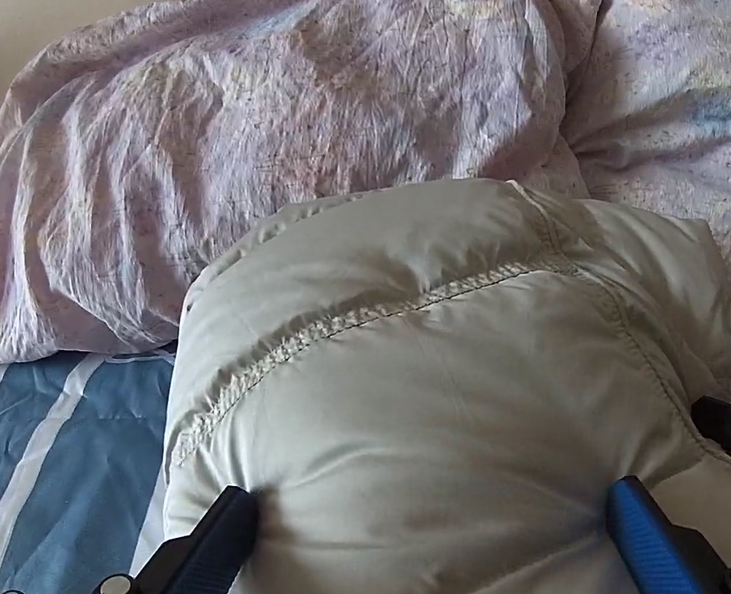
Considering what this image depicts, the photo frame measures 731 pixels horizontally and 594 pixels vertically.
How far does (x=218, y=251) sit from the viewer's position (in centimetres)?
28.5

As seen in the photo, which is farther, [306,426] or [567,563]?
[306,426]

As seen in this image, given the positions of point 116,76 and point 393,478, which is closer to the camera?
point 393,478

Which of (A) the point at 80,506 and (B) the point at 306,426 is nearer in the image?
(B) the point at 306,426

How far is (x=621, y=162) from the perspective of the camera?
0.307 metres

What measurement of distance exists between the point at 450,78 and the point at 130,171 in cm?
23.1

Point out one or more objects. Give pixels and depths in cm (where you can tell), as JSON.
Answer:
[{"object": "cream puffer jacket", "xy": [436, 402], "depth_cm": 11.2}, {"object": "bed", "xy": [0, 475]}]

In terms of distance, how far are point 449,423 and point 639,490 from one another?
2.07 inches

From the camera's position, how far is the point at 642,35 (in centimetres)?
26.2

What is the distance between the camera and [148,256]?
0.288 metres

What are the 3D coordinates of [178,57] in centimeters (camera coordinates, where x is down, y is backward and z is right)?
(-19.7, -30.5, -15.6)

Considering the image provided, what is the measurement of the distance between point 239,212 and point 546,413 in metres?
0.230

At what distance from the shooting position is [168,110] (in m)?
0.290

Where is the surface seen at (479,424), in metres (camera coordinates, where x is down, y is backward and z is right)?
(0.032, -0.107, 0.029)

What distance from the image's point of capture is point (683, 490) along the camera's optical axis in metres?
0.097

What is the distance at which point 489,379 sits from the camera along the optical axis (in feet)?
0.376

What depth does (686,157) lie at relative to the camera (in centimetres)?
28.8

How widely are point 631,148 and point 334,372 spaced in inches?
12.24
